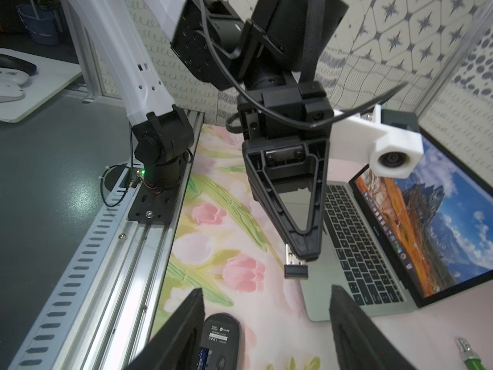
Query: Side of the laptop at pixel column 423, row 235 with respect to the end effector: left or right?
Result: right
Query: How far forward until the jaws are level with the laptop at pixel column 423, row 235?
Result: 25 cm
